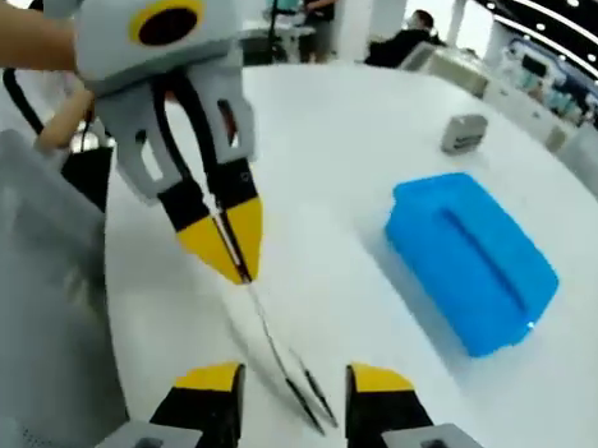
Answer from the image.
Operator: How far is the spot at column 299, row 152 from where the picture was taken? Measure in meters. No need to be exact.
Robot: approx. 0.35 m
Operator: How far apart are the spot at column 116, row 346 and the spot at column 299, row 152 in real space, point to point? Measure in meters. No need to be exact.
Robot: approx. 0.30 m
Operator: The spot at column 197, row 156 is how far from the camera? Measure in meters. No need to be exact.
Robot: approx. 0.33 m
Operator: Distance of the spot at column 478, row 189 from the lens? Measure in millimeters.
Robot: approx. 250 mm
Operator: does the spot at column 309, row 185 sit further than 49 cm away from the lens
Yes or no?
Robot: no
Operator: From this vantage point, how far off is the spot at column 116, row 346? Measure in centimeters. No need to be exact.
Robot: approx. 16 cm
